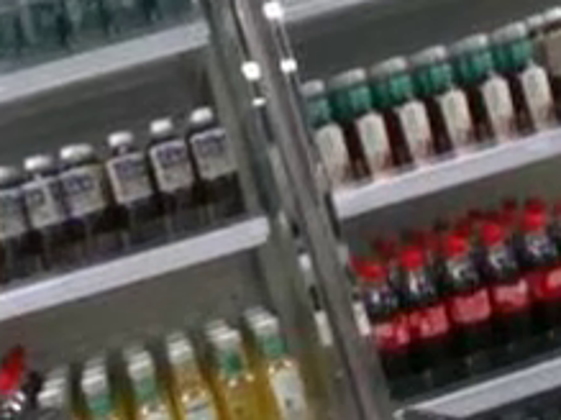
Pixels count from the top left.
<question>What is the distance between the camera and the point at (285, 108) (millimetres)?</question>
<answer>1258 millimetres</answer>
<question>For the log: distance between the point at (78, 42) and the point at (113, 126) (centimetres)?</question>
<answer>26.9 centimetres</answer>
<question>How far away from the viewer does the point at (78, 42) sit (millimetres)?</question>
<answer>1389 millimetres</answer>
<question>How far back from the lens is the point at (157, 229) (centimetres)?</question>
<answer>137.5 centimetres</answer>
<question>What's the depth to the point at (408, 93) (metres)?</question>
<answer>1.446 metres</answer>
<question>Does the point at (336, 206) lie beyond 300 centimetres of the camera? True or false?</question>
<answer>False</answer>
